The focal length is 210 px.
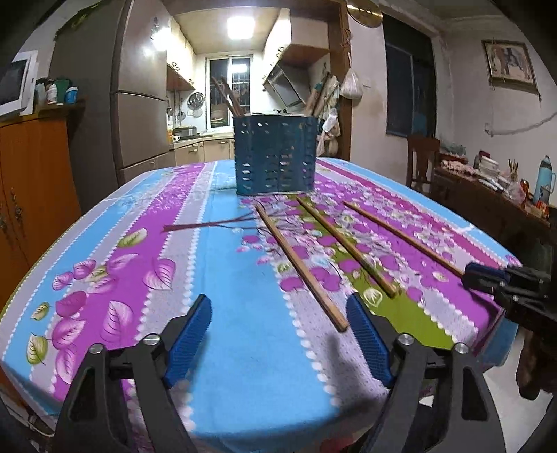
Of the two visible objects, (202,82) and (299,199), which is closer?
(299,199)

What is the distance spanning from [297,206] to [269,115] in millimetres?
152

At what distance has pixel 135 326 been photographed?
0.406 feet

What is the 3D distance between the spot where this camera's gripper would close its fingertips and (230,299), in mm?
46

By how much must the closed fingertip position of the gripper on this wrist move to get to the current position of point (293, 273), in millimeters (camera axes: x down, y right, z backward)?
(-3, 14, -54)

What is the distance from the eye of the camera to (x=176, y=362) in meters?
0.06

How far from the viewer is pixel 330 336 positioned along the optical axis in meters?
0.13

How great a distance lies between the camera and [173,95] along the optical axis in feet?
8.29

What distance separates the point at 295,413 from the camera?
0.08m

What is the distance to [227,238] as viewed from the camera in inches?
9.37

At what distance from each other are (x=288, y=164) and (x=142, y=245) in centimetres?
25.8

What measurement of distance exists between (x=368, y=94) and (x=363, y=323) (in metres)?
1.80

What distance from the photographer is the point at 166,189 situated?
42.7cm

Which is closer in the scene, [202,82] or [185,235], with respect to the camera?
[185,235]

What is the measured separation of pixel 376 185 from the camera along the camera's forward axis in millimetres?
459

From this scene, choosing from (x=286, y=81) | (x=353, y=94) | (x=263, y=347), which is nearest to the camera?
(x=263, y=347)

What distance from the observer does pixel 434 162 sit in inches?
62.31

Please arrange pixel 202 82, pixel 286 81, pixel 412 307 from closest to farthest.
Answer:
pixel 412 307 → pixel 286 81 → pixel 202 82

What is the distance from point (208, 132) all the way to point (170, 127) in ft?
2.17

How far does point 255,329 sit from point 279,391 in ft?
0.16

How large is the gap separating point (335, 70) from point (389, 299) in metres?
1.86

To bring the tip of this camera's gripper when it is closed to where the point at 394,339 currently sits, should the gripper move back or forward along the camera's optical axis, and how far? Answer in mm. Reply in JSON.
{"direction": "back", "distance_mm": 62}

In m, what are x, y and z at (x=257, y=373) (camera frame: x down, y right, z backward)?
(0.077, -0.011, -0.104)

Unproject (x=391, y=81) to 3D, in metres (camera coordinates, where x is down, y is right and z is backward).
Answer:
(-1.357, 0.986, -1.297)

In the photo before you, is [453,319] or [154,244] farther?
[154,244]

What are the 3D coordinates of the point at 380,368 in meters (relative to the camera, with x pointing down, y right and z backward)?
(0.048, 0.038, -0.061)

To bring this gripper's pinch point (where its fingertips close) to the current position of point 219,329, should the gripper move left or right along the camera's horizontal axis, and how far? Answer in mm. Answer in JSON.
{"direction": "left", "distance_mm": 39}
